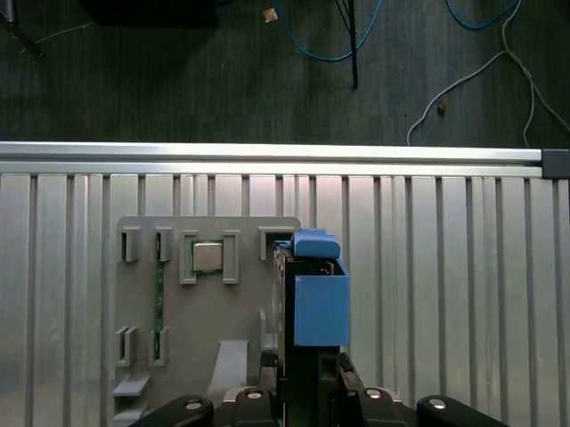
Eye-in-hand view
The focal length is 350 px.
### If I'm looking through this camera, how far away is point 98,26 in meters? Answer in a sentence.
Relative to the camera, point 98,26 sits at a depth of 1.22 meters.

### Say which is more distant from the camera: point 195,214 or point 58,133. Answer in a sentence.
Between point 58,133 and point 195,214, the one that lies farther from the camera is point 58,133.

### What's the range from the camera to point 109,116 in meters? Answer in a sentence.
Point 109,116 has a depth from the camera of 1.21 meters.

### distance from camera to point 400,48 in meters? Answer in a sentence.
The scene depth at point 400,48 is 1.31 meters.

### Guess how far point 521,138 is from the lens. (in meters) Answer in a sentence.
Measured from the camera, point 521,138 is 1.34 meters away.

